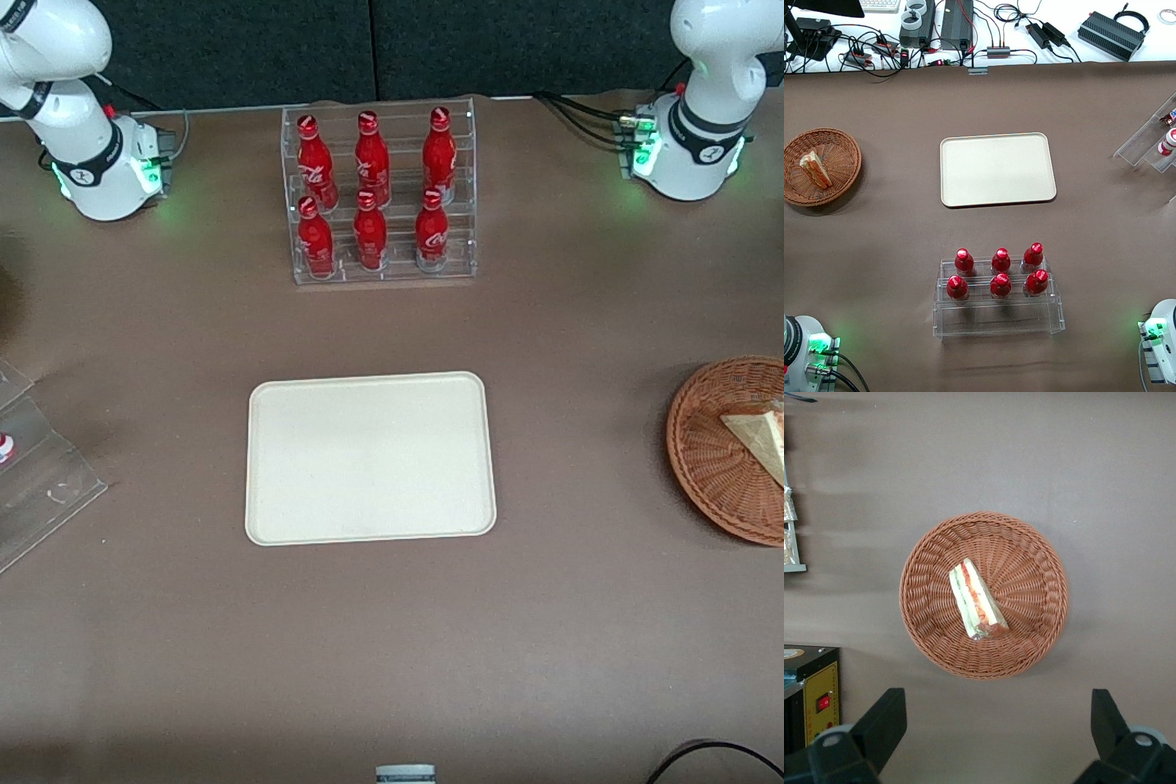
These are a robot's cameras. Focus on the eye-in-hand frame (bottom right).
Between the sandwich located at x=976, y=599 and the reddish-brown wicker basket located at x=1031, y=555, the end-of-arm tool is nearest to the sandwich.
